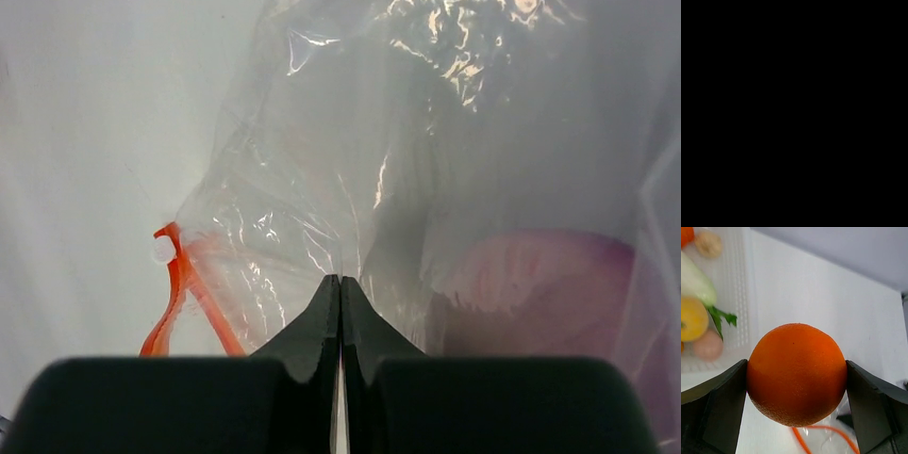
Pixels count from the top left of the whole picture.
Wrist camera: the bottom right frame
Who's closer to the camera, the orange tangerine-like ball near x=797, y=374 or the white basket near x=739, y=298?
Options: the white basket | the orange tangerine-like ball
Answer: the orange tangerine-like ball
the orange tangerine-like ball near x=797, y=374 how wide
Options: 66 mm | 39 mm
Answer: 66 mm
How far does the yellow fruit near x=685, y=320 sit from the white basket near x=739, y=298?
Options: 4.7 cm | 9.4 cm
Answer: 9.4 cm
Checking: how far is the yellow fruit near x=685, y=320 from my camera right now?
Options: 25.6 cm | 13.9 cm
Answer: 25.6 cm
